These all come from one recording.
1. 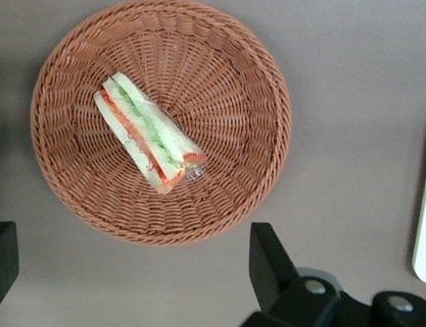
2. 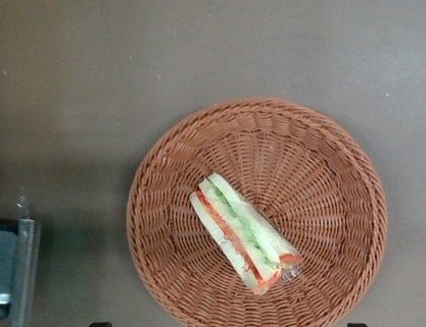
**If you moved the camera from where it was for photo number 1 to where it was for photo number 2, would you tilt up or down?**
up

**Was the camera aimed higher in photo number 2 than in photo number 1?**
yes

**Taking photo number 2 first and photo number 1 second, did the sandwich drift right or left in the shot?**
left

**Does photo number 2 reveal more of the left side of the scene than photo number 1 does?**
yes

